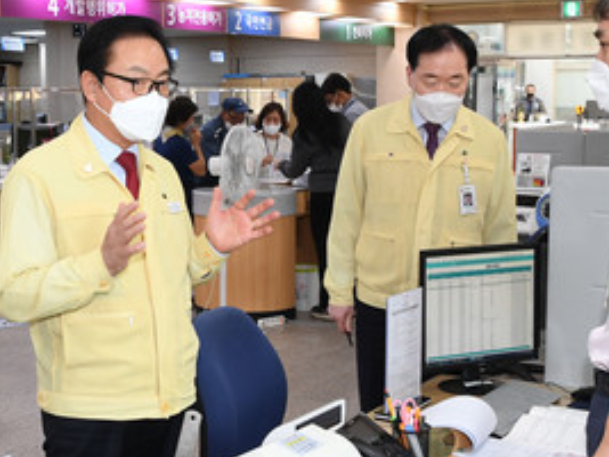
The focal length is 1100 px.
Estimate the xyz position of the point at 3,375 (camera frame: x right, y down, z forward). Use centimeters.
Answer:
(-180, 88, 642)

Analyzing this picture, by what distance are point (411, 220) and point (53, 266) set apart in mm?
1528

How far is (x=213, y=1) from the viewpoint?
13.8 metres

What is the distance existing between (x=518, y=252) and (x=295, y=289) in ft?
17.4

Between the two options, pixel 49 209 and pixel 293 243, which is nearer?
pixel 49 209

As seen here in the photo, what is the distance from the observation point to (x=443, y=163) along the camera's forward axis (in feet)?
11.6

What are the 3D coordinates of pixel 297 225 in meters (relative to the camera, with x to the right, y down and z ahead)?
(-0.06, -0.03, 8.90)

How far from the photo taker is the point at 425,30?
3.48 metres

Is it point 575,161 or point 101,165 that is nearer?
point 101,165

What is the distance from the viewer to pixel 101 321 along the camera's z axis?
2.39m

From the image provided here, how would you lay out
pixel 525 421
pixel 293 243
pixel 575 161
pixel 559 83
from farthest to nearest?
pixel 559 83, pixel 293 243, pixel 575 161, pixel 525 421

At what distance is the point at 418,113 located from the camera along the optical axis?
11.7 ft

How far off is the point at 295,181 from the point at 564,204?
6031 mm

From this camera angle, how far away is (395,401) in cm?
298

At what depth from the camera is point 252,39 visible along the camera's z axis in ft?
71.6

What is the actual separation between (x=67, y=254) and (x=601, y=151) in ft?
11.7

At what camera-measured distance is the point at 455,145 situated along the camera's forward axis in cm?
352

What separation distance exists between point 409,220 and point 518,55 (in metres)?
17.4

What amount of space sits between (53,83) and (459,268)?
11.3m

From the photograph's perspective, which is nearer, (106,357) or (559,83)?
(106,357)

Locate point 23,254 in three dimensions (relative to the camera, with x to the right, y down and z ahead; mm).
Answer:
(-606, 56, 2330)

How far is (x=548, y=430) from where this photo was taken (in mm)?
2887

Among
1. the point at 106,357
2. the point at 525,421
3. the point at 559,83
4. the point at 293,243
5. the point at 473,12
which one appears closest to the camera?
the point at 106,357
